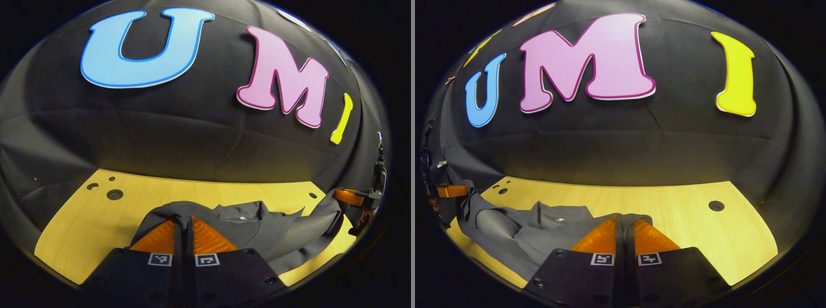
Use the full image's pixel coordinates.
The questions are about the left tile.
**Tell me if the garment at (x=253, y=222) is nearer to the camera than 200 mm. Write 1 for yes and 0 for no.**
0

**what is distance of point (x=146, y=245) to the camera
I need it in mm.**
The camera is 73 mm from point (x=146, y=245).

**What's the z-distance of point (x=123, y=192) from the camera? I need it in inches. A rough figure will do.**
About 14 in from the camera.

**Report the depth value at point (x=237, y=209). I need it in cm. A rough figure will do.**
I'd estimate 37 cm.

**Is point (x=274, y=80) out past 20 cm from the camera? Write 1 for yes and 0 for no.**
1

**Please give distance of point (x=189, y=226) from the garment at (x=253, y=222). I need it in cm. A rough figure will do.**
Just about 28 cm.

